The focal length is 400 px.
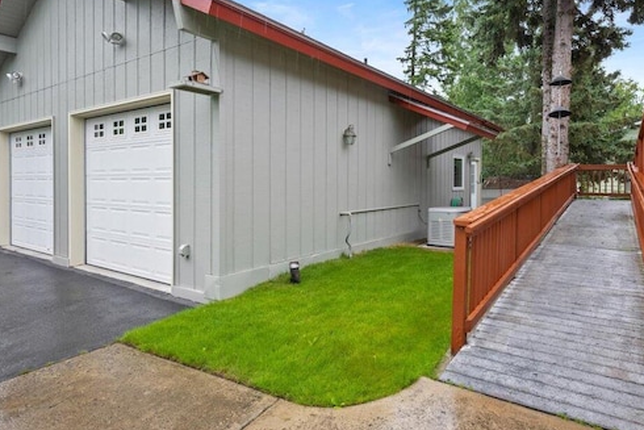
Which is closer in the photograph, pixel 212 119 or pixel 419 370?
pixel 419 370

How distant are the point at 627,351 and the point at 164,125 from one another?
5696 millimetres

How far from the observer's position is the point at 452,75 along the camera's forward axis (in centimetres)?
2426

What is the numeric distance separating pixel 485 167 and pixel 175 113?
18.7 m

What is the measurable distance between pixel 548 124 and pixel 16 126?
12.7 meters

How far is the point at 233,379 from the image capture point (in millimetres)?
3135

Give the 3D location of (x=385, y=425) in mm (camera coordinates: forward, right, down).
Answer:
(2504, 388, 1263)

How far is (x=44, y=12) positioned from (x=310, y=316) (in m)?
7.72

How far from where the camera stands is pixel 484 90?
71.5 ft

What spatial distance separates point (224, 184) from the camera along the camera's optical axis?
4.96 meters

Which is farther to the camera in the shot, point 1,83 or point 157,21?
point 1,83

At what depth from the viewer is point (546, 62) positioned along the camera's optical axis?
11.5 m

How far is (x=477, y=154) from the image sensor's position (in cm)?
1186

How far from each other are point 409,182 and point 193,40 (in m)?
5.75

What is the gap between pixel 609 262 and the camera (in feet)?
16.3

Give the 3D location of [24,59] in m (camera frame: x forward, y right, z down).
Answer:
(8.09, -5.99, -3.14)

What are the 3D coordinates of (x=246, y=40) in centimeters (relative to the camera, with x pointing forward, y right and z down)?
(517, -98, -229)

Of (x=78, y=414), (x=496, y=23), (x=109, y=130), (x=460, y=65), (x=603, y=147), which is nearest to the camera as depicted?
(x=78, y=414)

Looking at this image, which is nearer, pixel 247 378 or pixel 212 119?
pixel 247 378

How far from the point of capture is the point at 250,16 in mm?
4657

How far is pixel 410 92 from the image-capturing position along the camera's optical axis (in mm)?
8161

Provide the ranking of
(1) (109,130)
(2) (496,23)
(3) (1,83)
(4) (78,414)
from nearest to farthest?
(4) (78,414)
(1) (109,130)
(3) (1,83)
(2) (496,23)

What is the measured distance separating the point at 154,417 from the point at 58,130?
6559 millimetres
